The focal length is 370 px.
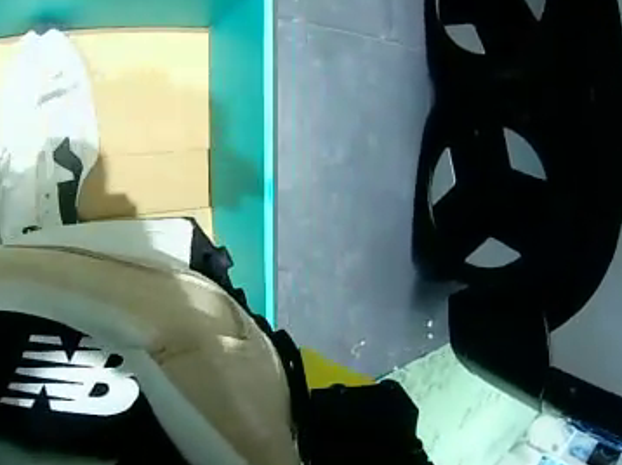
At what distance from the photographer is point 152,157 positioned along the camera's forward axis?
0.368 meters

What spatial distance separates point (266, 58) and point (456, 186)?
1.453 m

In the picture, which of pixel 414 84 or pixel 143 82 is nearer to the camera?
pixel 143 82

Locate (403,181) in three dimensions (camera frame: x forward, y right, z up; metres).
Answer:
(1.643, 0.428, 0.231)

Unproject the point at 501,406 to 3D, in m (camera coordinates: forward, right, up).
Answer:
(3.208, 2.047, -1.838)

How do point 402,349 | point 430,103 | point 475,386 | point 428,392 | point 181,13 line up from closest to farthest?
1. point 181,13
2. point 430,103
3. point 402,349
4. point 428,392
5. point 475,386

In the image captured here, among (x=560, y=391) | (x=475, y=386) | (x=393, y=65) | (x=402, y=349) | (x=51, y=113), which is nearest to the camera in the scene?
(x=51, y=113)

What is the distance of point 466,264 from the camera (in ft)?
5.016

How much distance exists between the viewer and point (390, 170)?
5.209 feet

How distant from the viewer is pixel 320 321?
1561mm

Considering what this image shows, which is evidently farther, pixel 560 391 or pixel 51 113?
pixel 560 391

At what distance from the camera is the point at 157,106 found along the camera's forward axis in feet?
1.170

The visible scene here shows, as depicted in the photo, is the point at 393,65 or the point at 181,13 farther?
the point at 393,65

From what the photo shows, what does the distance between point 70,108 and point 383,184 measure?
1412 mm

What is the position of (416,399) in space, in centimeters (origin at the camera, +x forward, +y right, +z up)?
(215.3, 70.1, -108.3)

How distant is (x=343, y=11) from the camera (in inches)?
51.07

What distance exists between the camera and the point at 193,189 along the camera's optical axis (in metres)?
0.403

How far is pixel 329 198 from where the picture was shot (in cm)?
144.3

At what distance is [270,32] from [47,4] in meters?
0.200

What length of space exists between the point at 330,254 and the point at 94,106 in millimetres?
1249

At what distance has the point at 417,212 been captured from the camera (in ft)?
5.698

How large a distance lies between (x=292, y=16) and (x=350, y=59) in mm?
296

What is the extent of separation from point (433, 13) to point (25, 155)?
1.875 metres
